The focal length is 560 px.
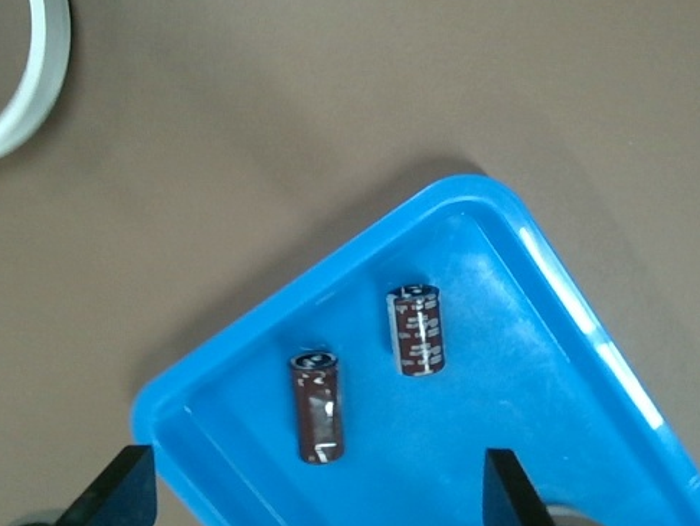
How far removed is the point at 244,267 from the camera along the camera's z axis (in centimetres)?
33.2

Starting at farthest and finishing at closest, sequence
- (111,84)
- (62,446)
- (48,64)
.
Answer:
(62,446) → (111,84) → (48,64)

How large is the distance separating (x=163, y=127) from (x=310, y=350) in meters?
0.155

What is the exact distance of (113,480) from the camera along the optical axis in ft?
0.422

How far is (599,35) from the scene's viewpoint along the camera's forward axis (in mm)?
296

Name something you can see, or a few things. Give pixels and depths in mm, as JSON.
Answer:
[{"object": "tray", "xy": [537, 391], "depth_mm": 341}]

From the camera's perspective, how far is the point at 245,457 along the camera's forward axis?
357 mm

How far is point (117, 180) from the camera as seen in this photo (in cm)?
32.3

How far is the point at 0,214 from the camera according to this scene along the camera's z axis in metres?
0.330

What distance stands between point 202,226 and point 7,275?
0.126m

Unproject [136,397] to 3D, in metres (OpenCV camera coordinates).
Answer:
(-0.136, 0.085, 0.353)

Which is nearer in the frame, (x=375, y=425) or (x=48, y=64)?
(x=48, y=64)

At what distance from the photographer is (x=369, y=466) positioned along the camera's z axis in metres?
0.355

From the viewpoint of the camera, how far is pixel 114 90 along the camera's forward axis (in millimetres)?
312

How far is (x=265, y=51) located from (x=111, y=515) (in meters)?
0.250

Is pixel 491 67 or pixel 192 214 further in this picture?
pixel 192 214

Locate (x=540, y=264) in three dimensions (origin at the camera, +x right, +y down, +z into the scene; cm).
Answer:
(10.0, 0.1, 29.2)

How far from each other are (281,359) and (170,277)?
0.083m
